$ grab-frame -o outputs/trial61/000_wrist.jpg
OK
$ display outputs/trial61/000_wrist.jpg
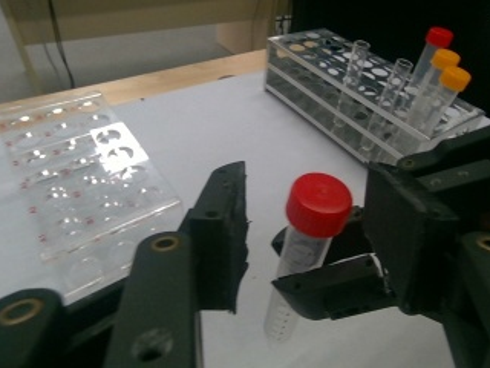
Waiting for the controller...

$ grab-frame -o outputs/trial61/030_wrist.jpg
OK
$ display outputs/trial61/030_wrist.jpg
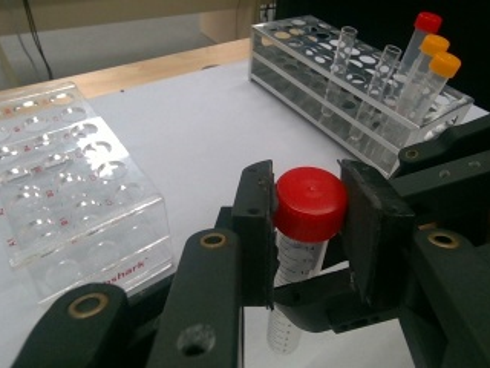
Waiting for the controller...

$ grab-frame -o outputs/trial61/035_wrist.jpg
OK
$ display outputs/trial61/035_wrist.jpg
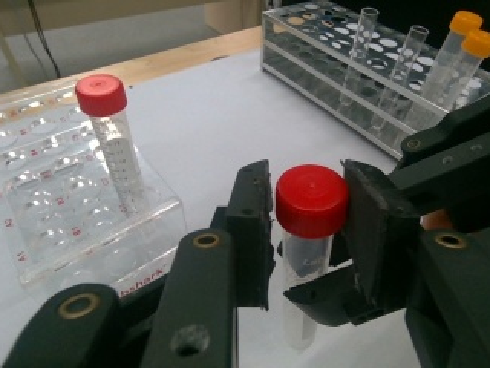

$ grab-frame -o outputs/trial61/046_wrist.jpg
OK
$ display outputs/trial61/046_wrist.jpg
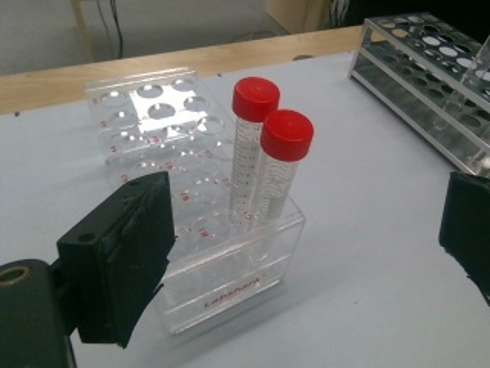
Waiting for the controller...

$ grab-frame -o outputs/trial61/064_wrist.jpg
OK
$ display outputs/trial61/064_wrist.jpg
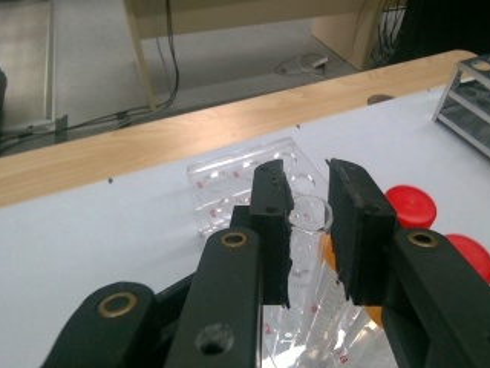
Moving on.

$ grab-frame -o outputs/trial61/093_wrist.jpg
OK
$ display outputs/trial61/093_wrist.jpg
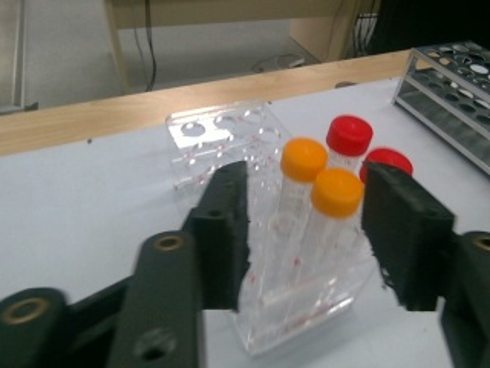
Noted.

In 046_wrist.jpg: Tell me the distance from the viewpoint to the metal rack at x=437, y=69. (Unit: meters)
0.298 m
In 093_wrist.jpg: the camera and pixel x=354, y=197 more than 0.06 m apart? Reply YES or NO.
YES
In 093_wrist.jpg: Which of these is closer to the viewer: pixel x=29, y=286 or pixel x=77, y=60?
pixel x=29, y=286
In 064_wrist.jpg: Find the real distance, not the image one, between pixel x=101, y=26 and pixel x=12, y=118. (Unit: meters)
1.086 m
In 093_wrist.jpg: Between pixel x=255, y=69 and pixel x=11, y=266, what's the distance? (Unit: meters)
1.807 m
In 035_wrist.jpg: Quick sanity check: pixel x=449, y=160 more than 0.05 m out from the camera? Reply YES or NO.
YES
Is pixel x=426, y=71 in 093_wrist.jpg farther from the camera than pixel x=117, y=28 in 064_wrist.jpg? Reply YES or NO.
NO
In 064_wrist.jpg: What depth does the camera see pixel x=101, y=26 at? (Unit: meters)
2.328 m
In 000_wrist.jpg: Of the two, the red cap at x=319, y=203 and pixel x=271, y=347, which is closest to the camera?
the red cap at x=319, y=203
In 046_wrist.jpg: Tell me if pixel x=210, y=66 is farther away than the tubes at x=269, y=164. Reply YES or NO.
YES
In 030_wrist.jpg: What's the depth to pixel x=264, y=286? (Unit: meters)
0.081 m
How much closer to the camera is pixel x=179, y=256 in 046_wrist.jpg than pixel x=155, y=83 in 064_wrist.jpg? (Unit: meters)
1.587 m
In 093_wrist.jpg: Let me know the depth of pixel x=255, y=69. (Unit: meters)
1.888 m
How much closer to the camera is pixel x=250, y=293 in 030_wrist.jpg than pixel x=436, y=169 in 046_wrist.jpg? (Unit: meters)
0.229 m
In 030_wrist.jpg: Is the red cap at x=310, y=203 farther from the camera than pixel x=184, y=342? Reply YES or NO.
YES
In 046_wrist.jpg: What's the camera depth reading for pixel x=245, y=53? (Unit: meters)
0.467 m
